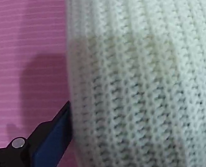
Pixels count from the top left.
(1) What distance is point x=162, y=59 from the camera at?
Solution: ~0.09 metres
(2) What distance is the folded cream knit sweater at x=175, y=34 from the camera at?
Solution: ~0.09 metres
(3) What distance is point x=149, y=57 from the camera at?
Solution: ~0.09 metres
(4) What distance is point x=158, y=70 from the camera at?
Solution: ~0.09 metres
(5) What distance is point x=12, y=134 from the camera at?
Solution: ~0.14 metres
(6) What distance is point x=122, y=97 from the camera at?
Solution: ~0.09 metres
